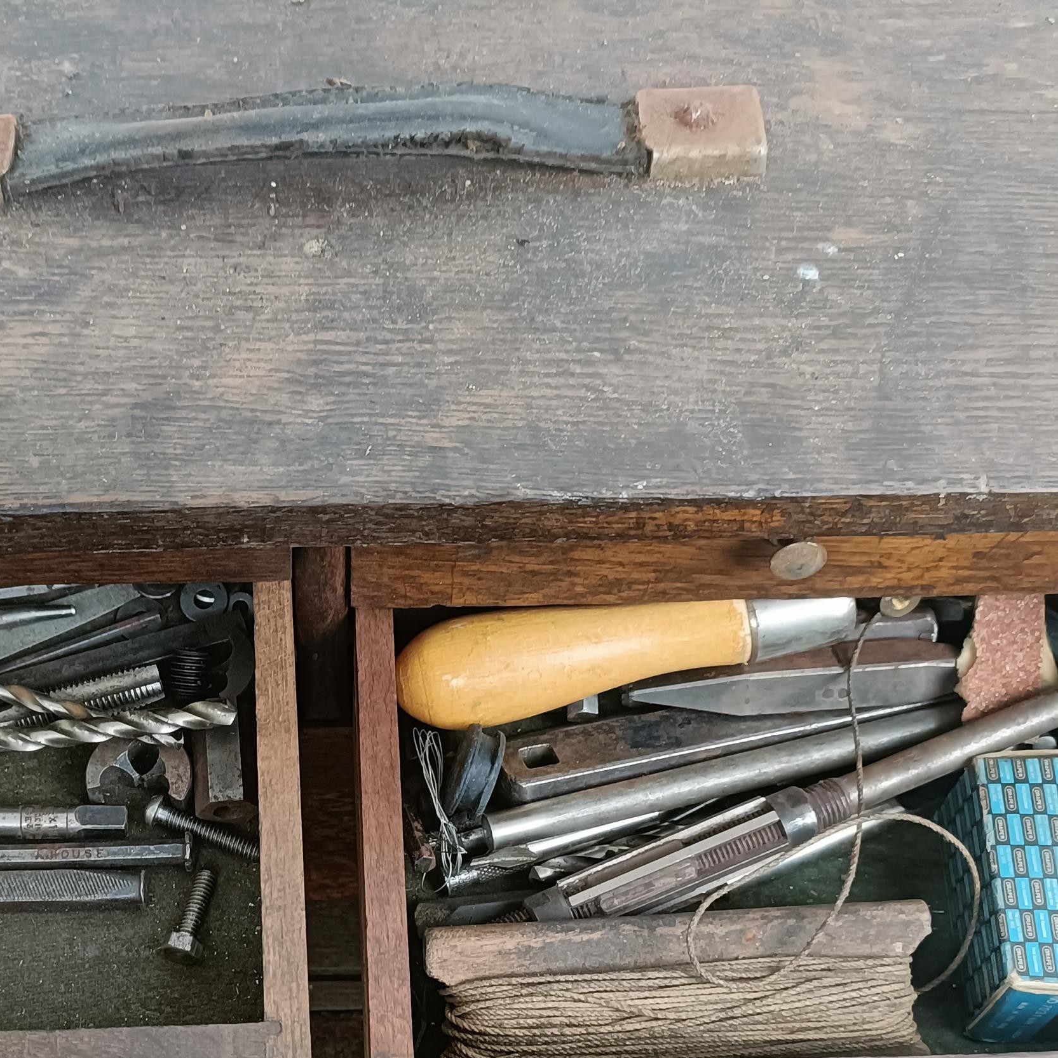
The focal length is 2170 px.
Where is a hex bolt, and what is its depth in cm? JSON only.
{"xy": [201, 828], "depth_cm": 56.0}
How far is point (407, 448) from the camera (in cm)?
48.6
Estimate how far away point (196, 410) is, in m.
0.490
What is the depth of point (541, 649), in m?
0.541
